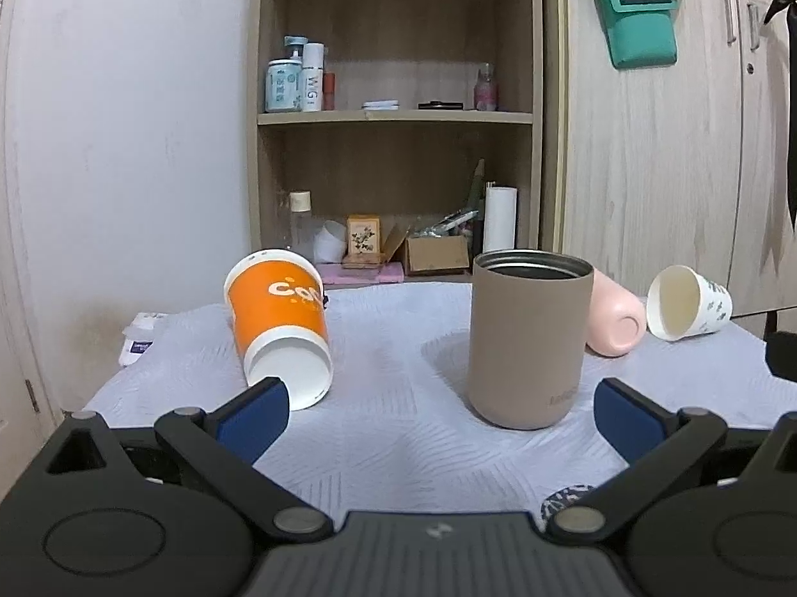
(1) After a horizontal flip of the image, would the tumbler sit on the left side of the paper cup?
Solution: Yes
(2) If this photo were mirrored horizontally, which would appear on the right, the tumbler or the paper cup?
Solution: The paper cup
